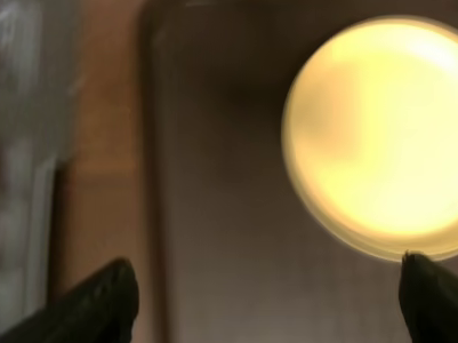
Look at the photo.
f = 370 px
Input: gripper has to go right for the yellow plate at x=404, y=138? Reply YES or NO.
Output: YES
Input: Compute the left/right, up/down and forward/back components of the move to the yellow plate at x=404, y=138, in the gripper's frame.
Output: right: 11.6 cm, down: 5.6 cm, forward: 20.2 cm
